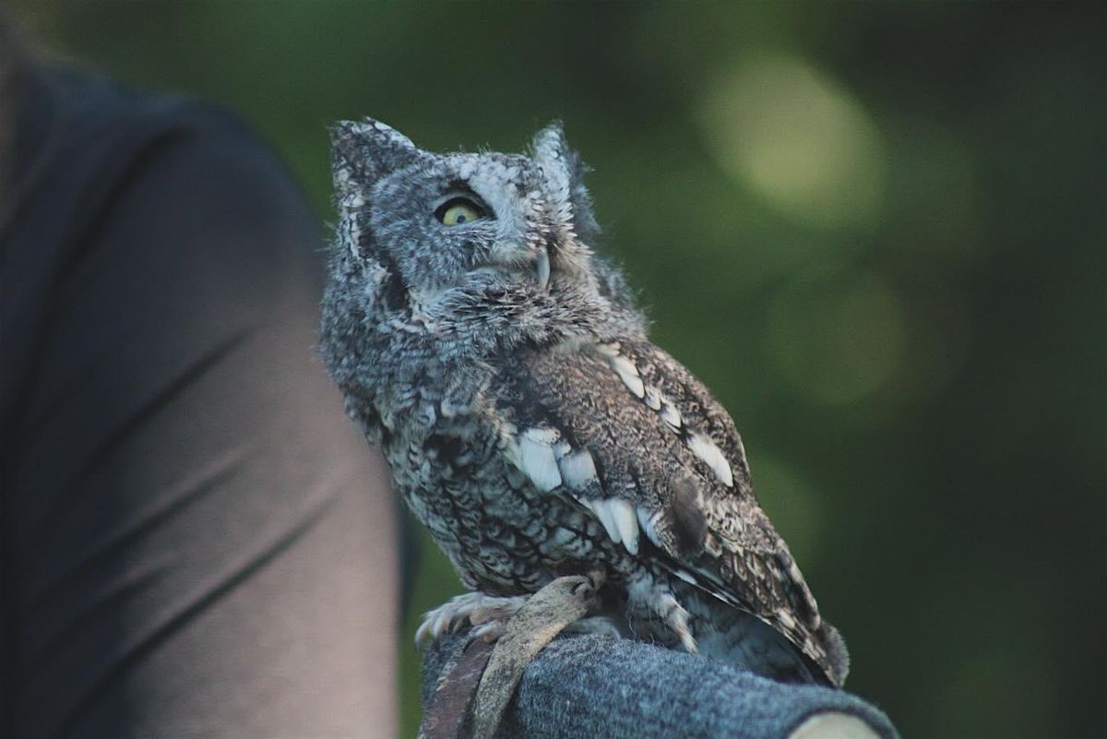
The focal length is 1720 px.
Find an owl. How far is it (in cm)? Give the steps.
Location: (547, 407)
Edge pixels: (334, 128), (799, 682)
Apparent span = √((799 - 334)² + (682 - 128)²) = 723 px
Physical span ≈ 20.0 cm
Depth = focal length × physical span / apparent span = 1720 × 20.0 / 723 = 47.6 cm
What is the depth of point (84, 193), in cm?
69.0
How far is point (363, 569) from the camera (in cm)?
69.4
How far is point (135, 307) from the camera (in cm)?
67.8
